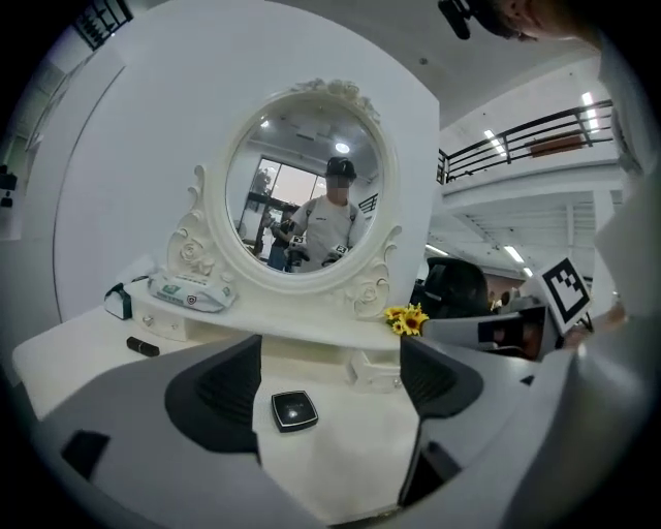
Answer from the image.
- depth to the spot at 458,207: 215.4 centimeters
- distant one of the spot at 407,348, the spot at 288,310: the spot at 288,310
- Euclidean the spot at 205,205–the spot at 331,165: 37.3 centimeters
- viewer distance to the spot at 331,165: 43.6 centimeters
- the spot at 448,200 z-depth: 229.9 centimeters
- the spot at 205,205 depth value: 31.5 centimeters
- the spot at 451,227 observed depth: 310.0 centimeters
- spatial distance the spot at 458,207 to the spot at 288,310: 305.7 centimeters
